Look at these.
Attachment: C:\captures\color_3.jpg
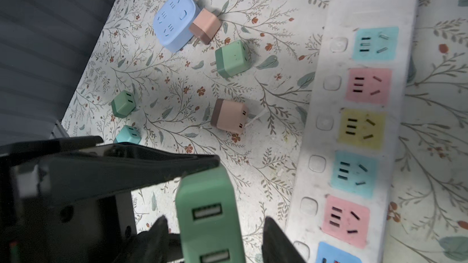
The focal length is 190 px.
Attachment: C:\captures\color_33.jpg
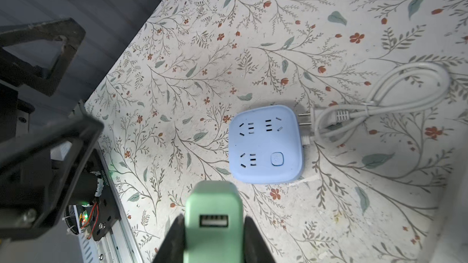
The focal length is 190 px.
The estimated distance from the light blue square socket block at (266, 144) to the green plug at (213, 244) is 191mm.
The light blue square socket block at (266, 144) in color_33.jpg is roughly 98mm across.
